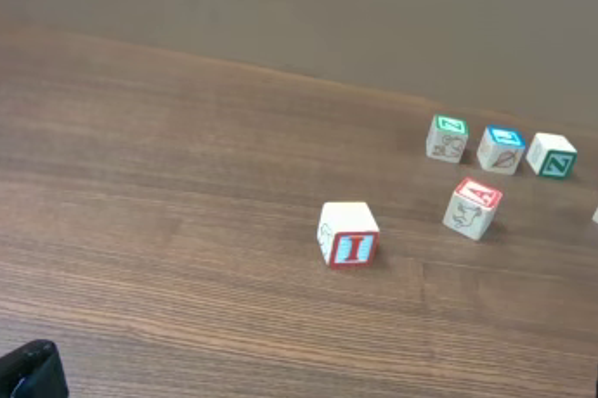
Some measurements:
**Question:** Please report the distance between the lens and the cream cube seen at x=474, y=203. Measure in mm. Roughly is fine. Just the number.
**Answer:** 406

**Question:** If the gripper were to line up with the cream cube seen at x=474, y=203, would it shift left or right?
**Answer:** right

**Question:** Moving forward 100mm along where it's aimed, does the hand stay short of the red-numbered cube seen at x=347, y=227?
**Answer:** yes

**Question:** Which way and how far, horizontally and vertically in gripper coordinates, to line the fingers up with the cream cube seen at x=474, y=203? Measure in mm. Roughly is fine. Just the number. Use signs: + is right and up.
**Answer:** [93, -127]

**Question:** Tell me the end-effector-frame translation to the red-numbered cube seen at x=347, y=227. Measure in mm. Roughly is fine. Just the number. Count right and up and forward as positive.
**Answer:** [2, -114, 228]

